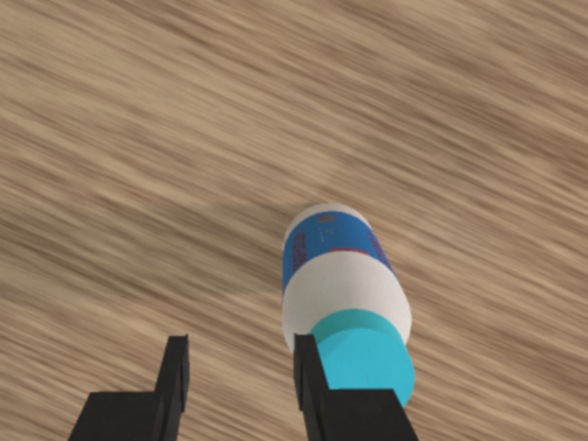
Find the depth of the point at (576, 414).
30.3 cm
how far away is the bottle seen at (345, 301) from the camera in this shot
18.0 cm
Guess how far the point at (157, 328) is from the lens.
28.9 cm
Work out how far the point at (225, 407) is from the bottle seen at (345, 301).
14.8 cm
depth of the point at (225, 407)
30.1 cm
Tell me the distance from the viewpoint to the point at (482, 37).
25.6 cm
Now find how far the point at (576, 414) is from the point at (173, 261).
20.8 cm
